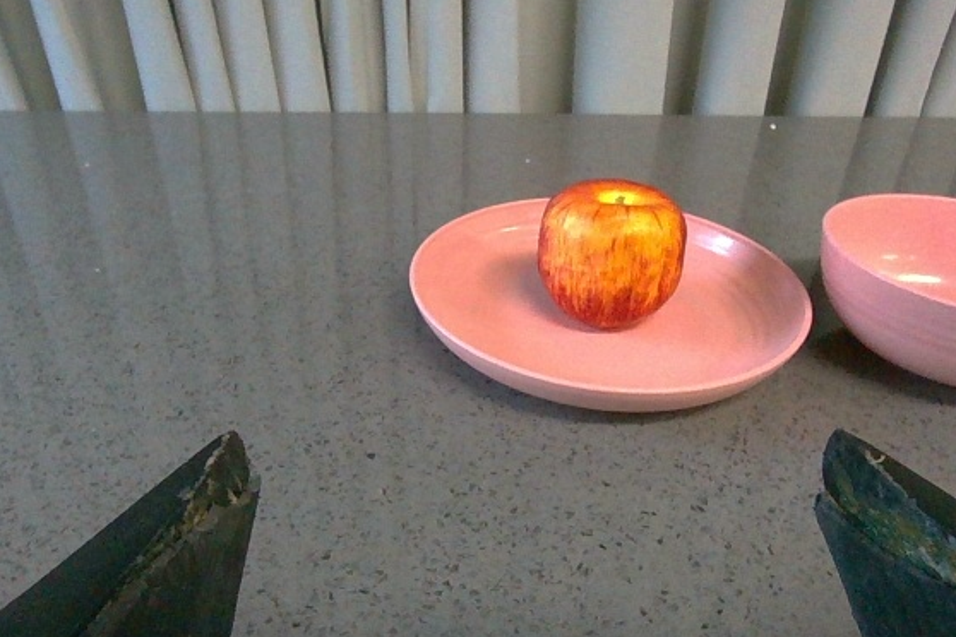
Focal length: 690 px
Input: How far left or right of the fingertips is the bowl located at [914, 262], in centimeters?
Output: 23.3 centimeters to the right
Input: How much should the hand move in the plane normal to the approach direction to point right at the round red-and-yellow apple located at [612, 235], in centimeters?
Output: 5.6 centimeters to the right, then 5.4 centimeters down
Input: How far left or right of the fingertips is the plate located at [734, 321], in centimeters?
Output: 12.4 centimeters to the right
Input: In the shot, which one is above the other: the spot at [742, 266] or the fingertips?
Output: the spot at [742, 266]
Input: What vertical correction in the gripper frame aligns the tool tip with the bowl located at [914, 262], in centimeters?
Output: 9.6 centimeters down
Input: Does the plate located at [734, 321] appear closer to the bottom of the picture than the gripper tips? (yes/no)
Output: no
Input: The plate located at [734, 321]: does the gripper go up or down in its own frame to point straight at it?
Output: down
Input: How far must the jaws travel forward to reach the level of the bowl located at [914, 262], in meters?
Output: 0.245 meters
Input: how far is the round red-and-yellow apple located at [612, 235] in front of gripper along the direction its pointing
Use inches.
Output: 7.5 inches
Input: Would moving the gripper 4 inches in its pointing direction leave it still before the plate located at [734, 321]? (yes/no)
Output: yes
